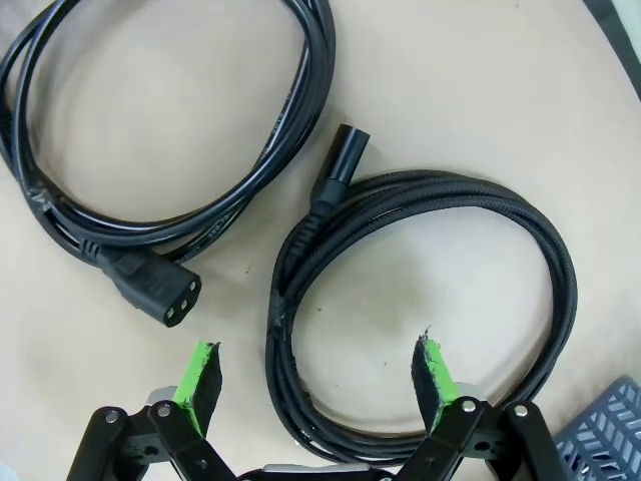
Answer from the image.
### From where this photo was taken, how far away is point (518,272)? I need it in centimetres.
about 16.4 cm

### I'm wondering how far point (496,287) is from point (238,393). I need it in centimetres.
about 14.4 cm

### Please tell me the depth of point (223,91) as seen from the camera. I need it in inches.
about 5.4 in

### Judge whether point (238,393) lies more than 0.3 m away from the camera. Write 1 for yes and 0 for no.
0

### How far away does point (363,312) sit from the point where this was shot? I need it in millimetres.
about 167 mm

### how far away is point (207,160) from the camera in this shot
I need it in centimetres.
about 14.5 cm

